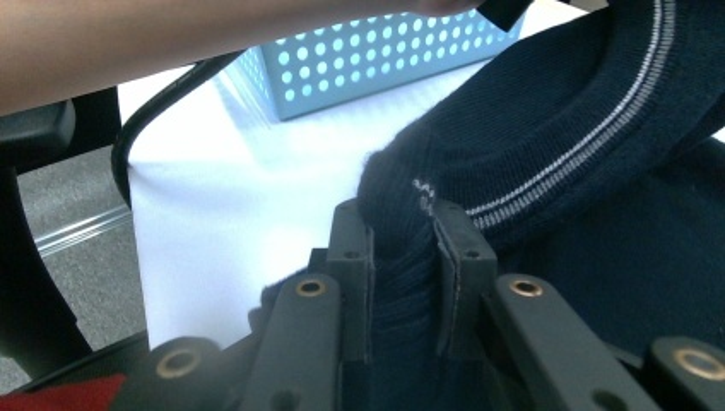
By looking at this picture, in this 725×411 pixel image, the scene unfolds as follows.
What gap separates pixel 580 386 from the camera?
0.162 ft

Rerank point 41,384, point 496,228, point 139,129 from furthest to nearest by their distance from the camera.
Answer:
point 41,384
point 139,129
point 496,228

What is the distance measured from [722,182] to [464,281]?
277mm

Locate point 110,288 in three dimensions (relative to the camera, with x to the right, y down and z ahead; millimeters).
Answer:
(-690, 227, 1014)

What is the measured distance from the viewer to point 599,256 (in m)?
0.213

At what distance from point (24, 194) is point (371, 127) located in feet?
4.943

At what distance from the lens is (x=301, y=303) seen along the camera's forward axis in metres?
0.068

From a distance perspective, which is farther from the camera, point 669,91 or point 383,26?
point 383,26

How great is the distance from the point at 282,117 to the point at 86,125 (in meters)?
1.214

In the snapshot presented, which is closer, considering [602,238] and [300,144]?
[602,238]

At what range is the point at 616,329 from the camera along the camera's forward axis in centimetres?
18.7

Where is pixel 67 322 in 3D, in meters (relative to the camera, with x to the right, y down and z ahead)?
(-0.297, 0.118, 0.372)

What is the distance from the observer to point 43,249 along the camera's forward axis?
110.7 cm

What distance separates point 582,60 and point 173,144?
0.285 m

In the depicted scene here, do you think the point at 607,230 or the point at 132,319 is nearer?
the point at 607,230

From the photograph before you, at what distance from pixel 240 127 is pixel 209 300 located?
0.162 meters

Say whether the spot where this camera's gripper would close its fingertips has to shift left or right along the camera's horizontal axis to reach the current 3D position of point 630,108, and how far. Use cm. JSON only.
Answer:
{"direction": "right", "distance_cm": 10.4}

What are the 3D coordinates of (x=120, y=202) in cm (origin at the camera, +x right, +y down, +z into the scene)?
(-80.6, -1.0, 123.6)

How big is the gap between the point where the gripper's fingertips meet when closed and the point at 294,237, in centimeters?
13.0

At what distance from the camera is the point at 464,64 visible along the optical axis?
0.374m

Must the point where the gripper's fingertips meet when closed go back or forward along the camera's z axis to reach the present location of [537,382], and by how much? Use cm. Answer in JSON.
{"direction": "back", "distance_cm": 5.9}

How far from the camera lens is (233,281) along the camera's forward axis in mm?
211

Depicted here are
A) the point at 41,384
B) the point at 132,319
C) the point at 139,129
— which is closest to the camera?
the point at 139,129

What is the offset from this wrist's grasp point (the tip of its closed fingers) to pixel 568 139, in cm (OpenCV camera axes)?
(7.6, -3.6, 3.9)

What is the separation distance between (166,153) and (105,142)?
1.213 meters

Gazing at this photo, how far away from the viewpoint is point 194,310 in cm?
20.0

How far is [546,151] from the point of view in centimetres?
15.1
